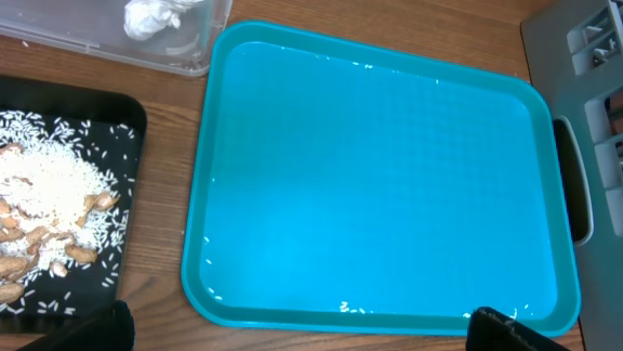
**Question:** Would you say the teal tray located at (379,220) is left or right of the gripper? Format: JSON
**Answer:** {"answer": "right"}

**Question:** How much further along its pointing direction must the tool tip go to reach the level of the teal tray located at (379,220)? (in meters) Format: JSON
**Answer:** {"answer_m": 0.238}

